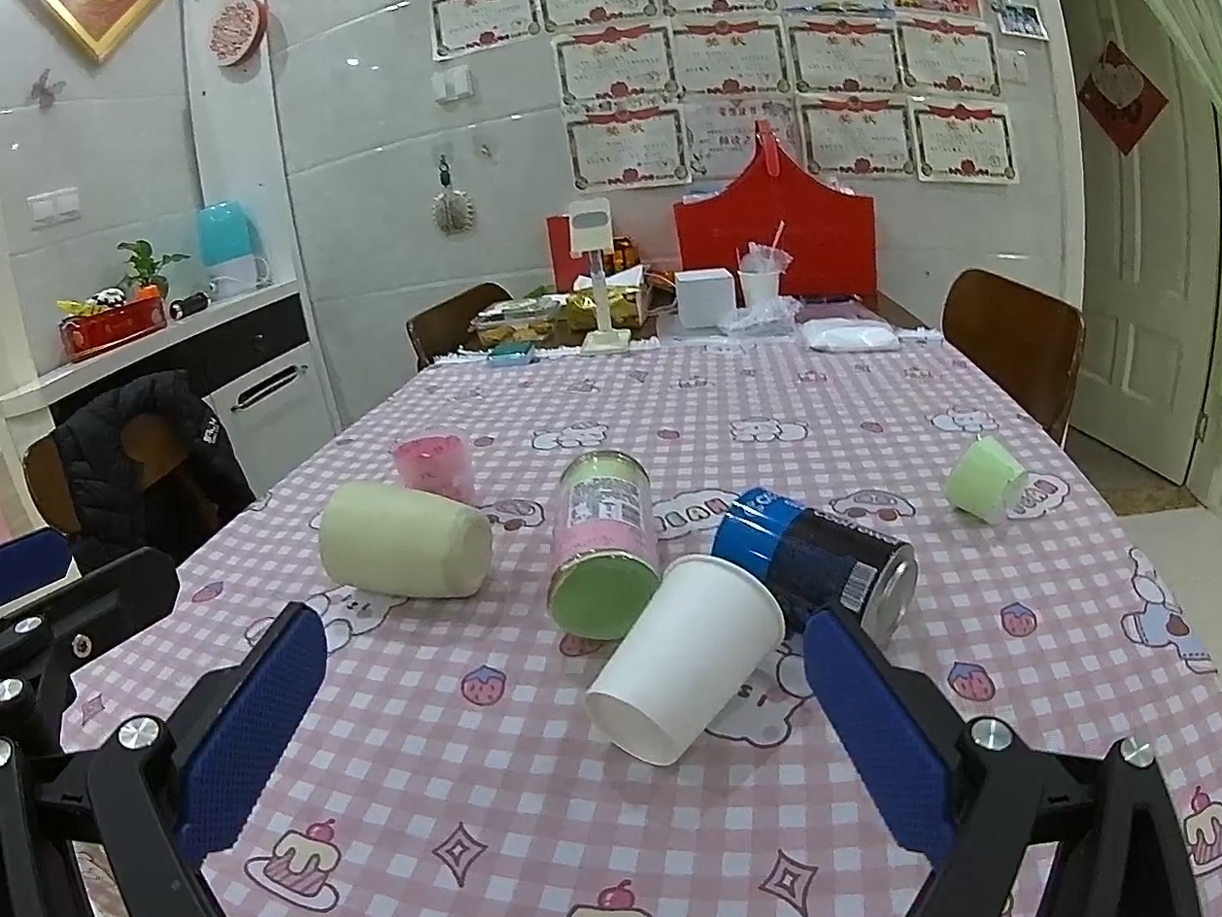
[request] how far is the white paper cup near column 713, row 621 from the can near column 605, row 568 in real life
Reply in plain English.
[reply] 7.5 cm
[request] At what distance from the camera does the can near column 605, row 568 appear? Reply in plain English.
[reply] Roughly 32.1 cm from the viewpoint.
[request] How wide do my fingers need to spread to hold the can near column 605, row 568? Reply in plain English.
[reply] Approximately 6.1 cm.
